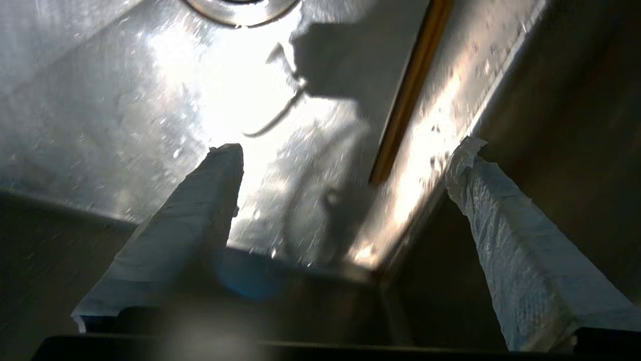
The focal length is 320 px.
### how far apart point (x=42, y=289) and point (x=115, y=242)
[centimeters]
6.3

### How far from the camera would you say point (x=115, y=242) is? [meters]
0.306

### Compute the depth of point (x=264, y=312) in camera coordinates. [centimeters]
31.7

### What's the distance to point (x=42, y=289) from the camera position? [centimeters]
26.3

